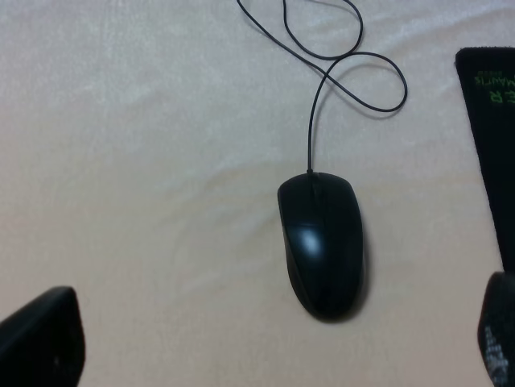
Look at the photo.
1. Would the hand remain short of the mouse near [322, 241] following a 10 centimetres forward move along its axis? Reply YES or NO.
YES
2. Operator check: the mouse near [322, 241] left or right of TCP?
right
